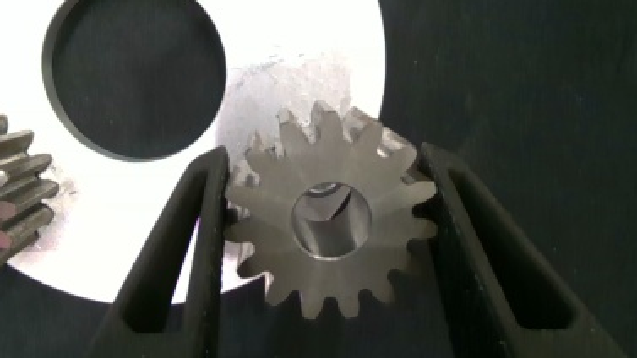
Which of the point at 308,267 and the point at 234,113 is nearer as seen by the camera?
the point at 308,267

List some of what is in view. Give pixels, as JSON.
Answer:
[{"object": "gear", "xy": [333, 215]}]

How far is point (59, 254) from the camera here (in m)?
0.153

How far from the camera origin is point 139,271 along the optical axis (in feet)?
0.273

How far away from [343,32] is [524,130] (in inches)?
2.37

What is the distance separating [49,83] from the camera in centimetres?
14.6

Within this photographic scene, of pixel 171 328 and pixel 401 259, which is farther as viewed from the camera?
pixel 171 328

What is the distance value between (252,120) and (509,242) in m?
0.080

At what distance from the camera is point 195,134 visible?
0.507ft

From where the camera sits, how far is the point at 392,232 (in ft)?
0.352

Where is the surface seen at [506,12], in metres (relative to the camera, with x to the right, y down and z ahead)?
(0.051, -0.046, 0.157)

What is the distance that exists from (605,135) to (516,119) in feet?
0.089

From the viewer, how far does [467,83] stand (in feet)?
0.523

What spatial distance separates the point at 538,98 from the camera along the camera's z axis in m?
0.162

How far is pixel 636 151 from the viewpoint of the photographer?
0.168m

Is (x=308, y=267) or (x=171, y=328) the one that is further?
(x=171, y=328)

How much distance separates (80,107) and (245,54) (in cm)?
5.0

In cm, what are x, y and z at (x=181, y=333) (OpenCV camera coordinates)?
(-1.9, 2.1, 7.3)
